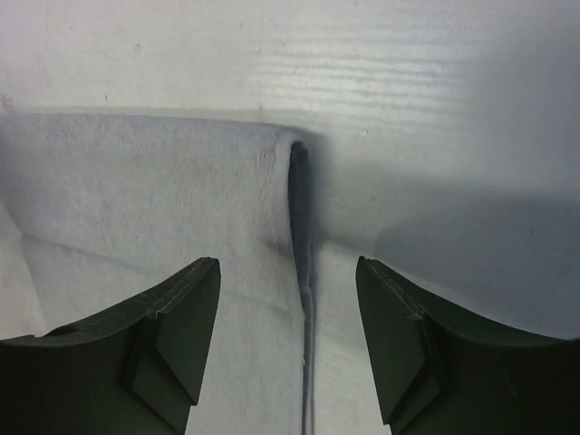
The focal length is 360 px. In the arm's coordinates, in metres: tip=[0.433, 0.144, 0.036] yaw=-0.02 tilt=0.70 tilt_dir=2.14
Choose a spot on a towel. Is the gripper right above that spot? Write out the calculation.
Towel: pixel (115, 199)
Spot straight below the gripper: (306, 239)
Error right in the image: about -0.135 m
Error up in the image: about 0.003 m
Image right, in the arm's axes = (cos(yaw), sin(yaw)) = (cos(-0.02), sin(-0.02)) = (1.000, -0.020)
Image up, in the arm's axes = (-sin(yaw), cos(yaw)) = (0.020, 1.000)
Move = error right * image right + error up * image up = -0.135 * (1.000, -0.020) + 0.003 * (0.020, 1.000) = (-0.135, 0.006) m
Goal = tip + move = (0.433, 0.144) + (-0.135, 0.006) = (0.298, 0.150) m
Length of the move = sqrt((-0.135)^2 + 0.006^2) = 0.135 m
Lined up (within 0.02 m)? 0.135 >= 0.02, so no
